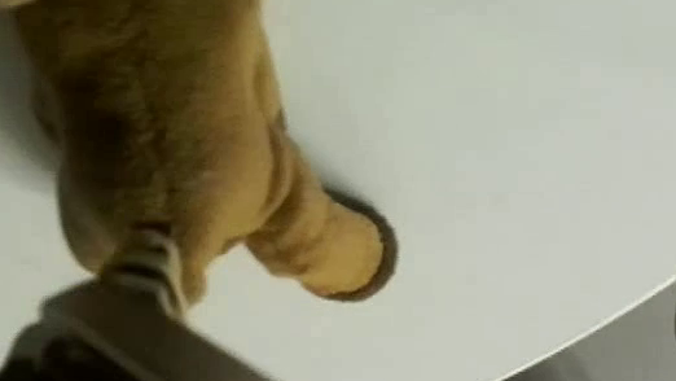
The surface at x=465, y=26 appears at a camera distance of 26.8 cm.
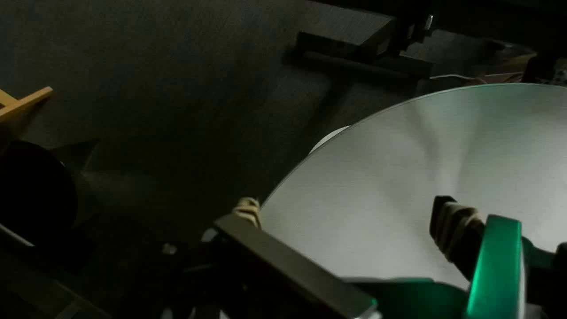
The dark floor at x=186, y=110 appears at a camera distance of 172.3 cm.
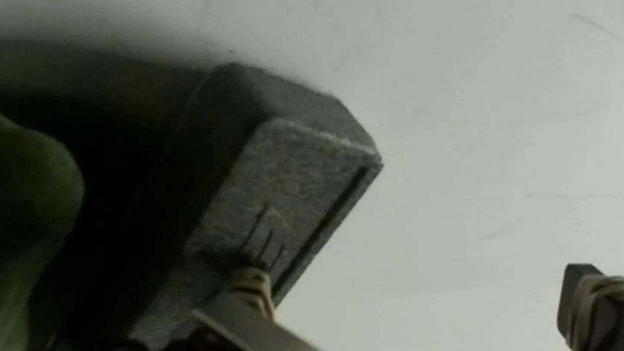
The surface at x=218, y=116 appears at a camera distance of 14.5 cm.
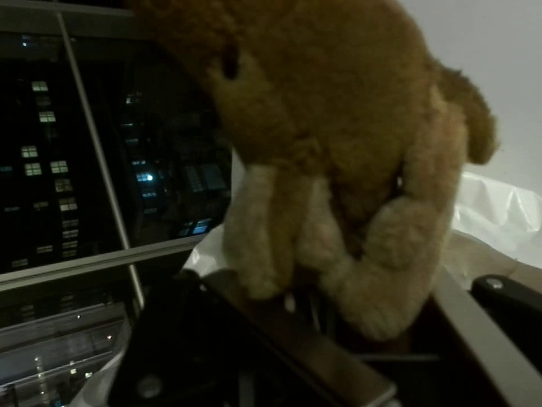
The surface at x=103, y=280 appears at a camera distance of 146.4 cm.
